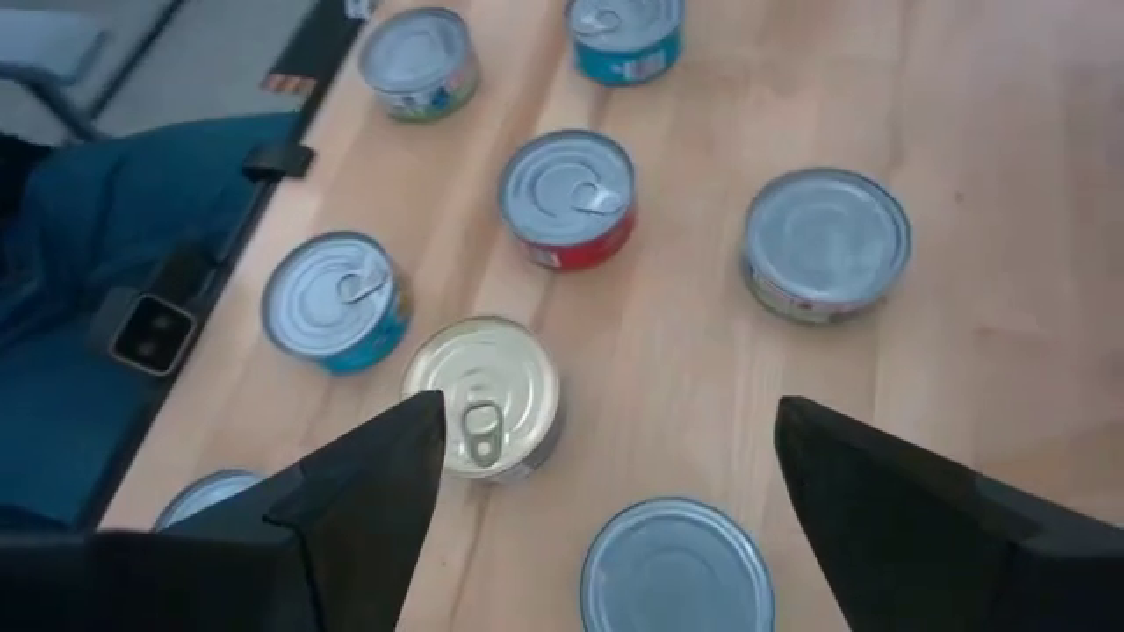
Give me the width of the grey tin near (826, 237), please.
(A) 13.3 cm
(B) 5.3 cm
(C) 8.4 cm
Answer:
(C)
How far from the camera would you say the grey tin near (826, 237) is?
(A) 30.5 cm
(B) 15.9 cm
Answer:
(A)
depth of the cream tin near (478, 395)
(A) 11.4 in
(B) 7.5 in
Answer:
(A)
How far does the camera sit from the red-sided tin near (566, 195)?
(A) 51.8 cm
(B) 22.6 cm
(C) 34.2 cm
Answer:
(C)
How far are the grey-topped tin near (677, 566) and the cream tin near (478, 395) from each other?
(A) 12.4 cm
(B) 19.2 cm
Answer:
(A)
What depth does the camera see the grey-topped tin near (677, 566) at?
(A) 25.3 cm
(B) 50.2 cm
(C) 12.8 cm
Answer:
(A)
